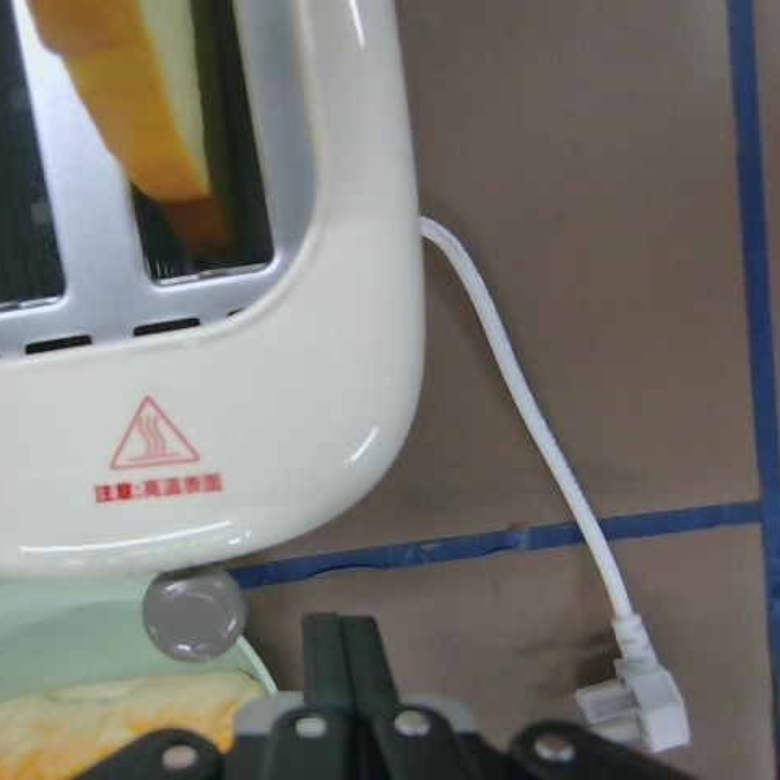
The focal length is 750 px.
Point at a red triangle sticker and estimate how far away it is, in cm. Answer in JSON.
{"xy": [153, 442], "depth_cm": 15.0}
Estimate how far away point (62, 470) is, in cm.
15.0
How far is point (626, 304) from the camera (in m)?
0.303
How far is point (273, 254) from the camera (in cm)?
15.1
